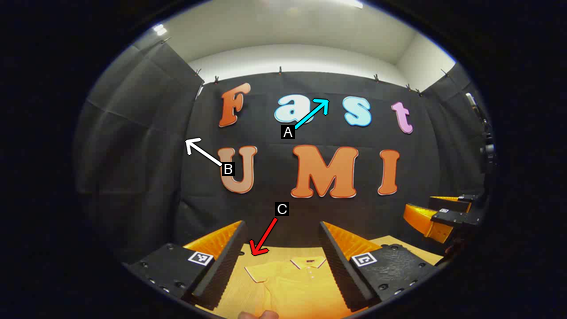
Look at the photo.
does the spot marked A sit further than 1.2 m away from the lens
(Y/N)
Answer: N
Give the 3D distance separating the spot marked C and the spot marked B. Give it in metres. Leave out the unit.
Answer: 1.014
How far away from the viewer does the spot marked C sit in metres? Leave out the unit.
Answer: 0.663
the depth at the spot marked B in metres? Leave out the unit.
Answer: 0.916
